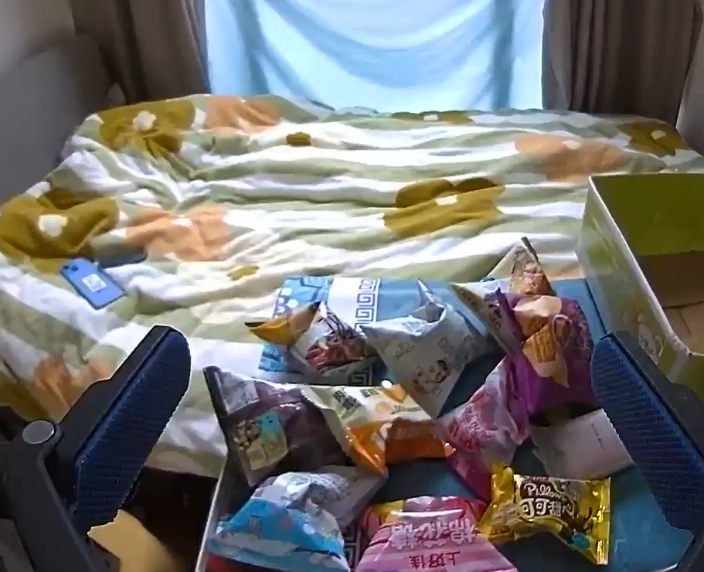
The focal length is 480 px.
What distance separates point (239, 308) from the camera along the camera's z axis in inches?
33.61

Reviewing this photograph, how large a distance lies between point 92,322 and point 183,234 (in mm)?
295

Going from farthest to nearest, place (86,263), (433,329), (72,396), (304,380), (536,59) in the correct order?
(536,59)
(86,263)
(72,396)
(304,380)
(433,329)

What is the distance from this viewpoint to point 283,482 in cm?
34.4

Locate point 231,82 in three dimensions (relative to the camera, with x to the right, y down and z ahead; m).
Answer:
(-0.456, -0.727, 1.597)

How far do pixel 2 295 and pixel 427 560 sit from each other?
869 mm

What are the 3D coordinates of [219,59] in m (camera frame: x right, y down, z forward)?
(-0.497, -0.795, 1.544)

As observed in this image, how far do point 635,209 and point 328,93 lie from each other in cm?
129.6

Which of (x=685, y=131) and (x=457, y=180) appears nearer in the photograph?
(x=457, y=180)

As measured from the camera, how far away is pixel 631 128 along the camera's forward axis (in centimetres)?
121.6

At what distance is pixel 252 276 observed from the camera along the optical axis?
0.896 metres

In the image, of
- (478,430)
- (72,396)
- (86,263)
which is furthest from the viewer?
(86,263)

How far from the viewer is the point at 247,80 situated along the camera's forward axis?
1.588 metres

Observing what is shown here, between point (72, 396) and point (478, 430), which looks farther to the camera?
point (72, 396)

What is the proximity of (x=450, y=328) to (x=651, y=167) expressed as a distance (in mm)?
935

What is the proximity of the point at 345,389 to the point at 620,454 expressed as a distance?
0.250 meters

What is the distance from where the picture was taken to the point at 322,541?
0.309 meters

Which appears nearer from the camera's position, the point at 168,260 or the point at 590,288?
the point at 590,288

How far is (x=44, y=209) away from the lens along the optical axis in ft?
2.964

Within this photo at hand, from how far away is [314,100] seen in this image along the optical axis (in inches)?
58.70

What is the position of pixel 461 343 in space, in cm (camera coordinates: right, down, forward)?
(10.4, 5.7, 45.2)

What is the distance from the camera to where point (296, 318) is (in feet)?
1.551

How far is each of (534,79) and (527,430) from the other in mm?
1489
